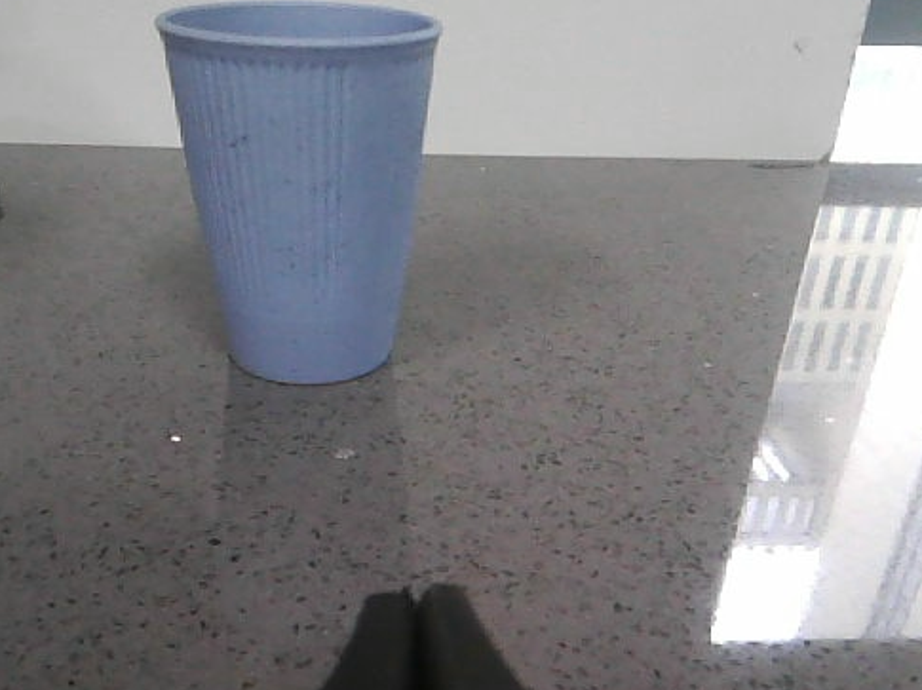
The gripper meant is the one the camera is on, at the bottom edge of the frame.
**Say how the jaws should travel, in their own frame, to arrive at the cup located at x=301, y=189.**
You'd move 3.5 cm to the left, 3.5 cm up and 16.9 cm forward.

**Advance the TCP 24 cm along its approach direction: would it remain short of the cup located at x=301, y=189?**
no

